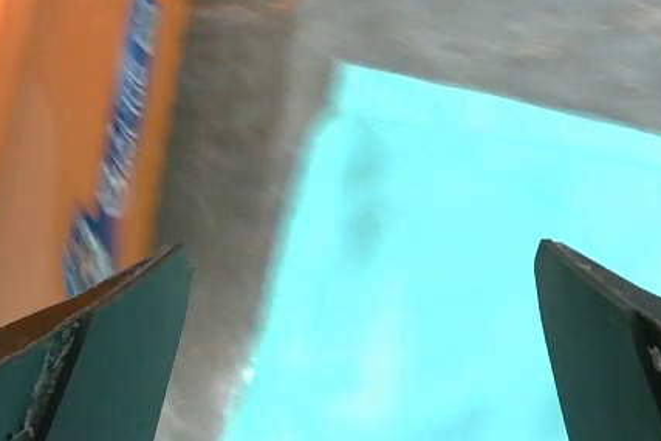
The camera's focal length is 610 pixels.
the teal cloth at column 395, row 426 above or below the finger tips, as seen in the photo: below
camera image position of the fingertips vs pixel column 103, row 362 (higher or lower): higher
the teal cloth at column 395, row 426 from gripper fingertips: 16 cm
